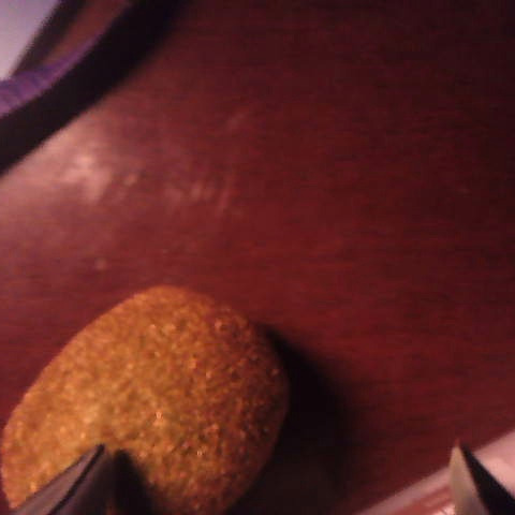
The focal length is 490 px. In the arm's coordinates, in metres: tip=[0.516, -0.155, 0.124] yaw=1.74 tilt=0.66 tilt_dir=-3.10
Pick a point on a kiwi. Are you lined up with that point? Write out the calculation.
Kiwi: at (150, 398)
Going straight down, the gripper lands at: (278, 428)
Offset right in the image ≈ -0.028 m
Offset up in the image ≈ 0.009 m
Image right, in the arm's axes = (cos(yaw), sin(yaw)) = (cos(1.74), sin(1.74)) = (-0.168, 0.986)
Image up, in the arm's axes = (-sin(yaw), cos(yaw)) = (-0.986, -0.168)
Move = offset right × image right + offset up × image up = -0.028 × (-0.168, 0.986) + 0.009 × (-0.986, -0.168) = (-0.004, -0.029) m
Target = tip + move = (0.516, -0.155) + (-0.004, -0.029) = (0.512, -0.184) m
Length of the move = √((-0.004)² + (-0.029)²) = 0.029 m
Lined up (within 0.02 m)? 0.029 ≥ 0.02, so no
